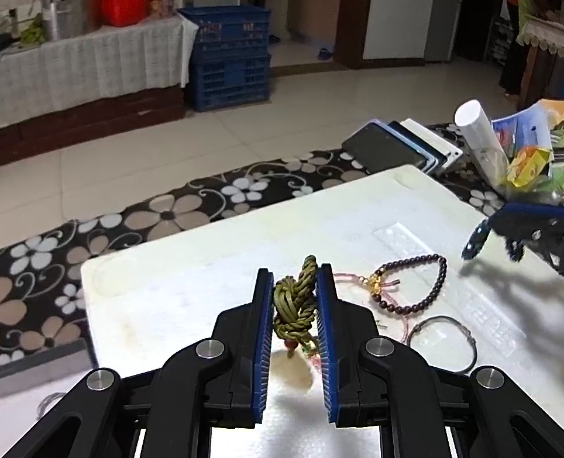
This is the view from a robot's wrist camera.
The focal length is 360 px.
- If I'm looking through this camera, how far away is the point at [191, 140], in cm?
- Around 150.5 centimetres
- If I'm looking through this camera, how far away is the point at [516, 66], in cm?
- Around 223.5 centimetres
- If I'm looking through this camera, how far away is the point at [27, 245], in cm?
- Around 37.5 centimetres
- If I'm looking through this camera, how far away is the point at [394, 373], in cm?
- Around 7.1 centimetres
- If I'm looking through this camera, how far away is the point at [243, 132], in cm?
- Around 159.6 centimetres
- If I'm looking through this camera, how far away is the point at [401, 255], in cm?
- Around 27.0 centimetres
